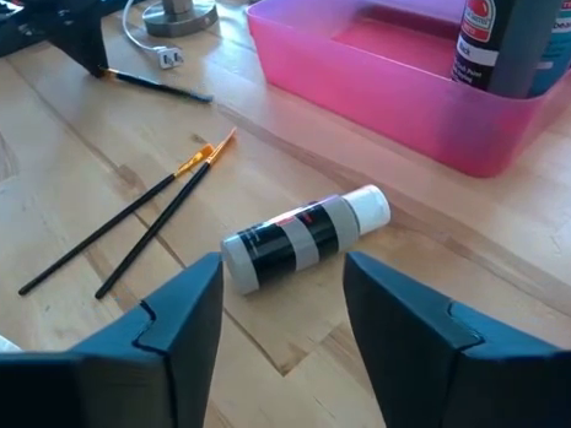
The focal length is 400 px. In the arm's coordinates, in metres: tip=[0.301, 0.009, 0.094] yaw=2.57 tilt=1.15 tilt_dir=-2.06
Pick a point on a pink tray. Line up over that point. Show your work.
Pink tray: pixel (380, 85)
Going straight down, the gripper lands at: (320, 405)
Offset right in the picture ≈ 0.067 m
Offset up in the picture ≈ 0.197 m
Picture right, in the arm's axes = (cos(yaw), sin(yaw)) = (cos(2.57), sin(2.57)) = (-0.841, 0.541)
Picture up, in the arm's axes = (-sin(yaw), cos(yaw)) = (-0.541, -0.841)
Move = offset right × picture right + offset up × picture up = 0.067 × (-0.841, 0.541) + 0.197 × (-0.541, -0.841) = (-0.163, -0.129) m
New position = tip + move = (0.301, 0.009) + (-0.163, -0.129) = (0.138, -0.120) m
Distance to move = √((-0.163)² + (-0.129)²) = 0.208 m
Lined up already (within 0.02 m)? 0.208 ≥ 0.02, so no
